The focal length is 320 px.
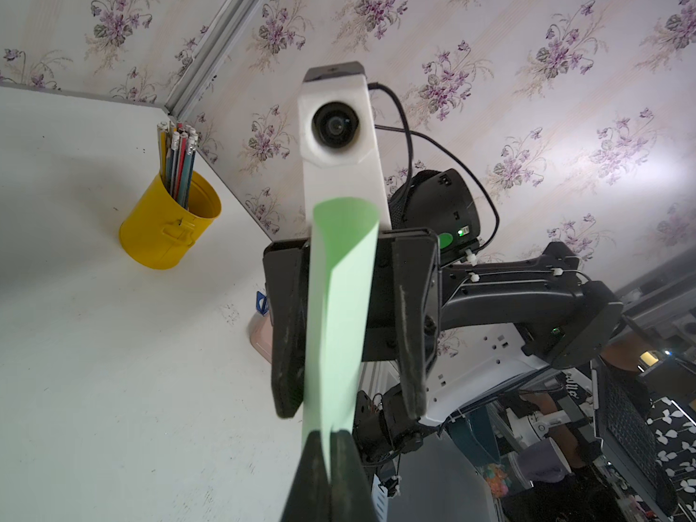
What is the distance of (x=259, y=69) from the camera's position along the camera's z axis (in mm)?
748

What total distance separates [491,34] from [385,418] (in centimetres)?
73.9

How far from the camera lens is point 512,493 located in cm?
91.8

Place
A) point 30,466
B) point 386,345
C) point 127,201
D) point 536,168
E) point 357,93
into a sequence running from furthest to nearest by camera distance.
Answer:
point 536,168 → point 127,201 → point 30,466 → point 386,345 → point 357,93

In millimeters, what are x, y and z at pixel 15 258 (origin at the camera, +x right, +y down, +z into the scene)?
(-358, -3, 324)

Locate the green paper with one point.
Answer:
[339, 304]

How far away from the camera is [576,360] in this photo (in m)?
0.400

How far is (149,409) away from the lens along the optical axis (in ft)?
1.131

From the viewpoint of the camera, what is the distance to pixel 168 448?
338 mm

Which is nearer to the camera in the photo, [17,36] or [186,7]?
[17,36]

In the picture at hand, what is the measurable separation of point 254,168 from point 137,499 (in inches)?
27.19

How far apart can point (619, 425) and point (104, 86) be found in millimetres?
1222

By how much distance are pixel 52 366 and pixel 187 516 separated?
196mm

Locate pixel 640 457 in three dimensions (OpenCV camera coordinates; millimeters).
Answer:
(636, 402, 718)

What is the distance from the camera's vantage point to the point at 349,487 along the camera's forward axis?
6.9 centimetres

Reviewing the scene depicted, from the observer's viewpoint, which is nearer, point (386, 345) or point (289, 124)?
point (386, 345)

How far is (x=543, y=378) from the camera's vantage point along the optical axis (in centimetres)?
44.0

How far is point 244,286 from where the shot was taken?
58.7cm
